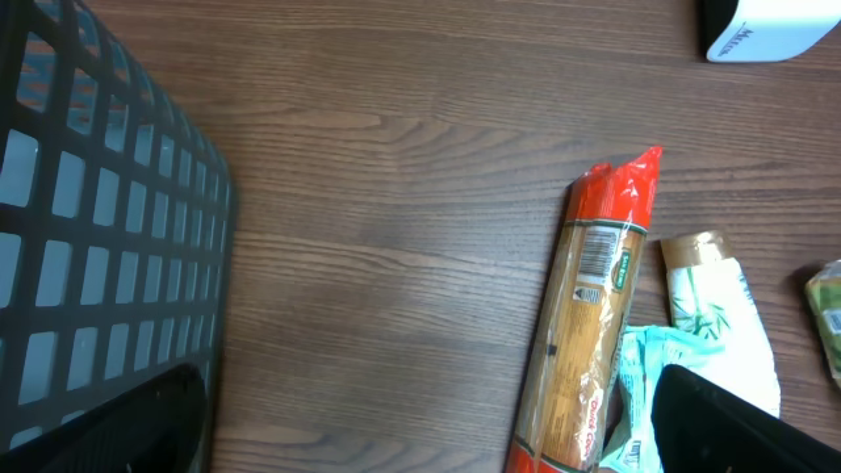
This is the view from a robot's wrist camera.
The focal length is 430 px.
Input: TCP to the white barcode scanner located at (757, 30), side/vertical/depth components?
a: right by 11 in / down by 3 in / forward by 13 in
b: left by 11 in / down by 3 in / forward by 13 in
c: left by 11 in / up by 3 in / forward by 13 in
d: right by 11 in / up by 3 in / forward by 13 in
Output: d
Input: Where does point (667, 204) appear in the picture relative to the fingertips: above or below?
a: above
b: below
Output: a
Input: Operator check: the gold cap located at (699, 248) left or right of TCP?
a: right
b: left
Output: a
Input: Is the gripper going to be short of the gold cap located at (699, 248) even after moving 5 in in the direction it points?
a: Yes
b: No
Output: a
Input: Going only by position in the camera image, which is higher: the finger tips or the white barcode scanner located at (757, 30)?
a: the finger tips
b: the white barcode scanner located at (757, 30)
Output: b
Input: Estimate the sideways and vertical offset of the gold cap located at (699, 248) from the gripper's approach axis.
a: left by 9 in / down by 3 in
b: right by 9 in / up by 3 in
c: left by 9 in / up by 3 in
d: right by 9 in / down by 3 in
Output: d
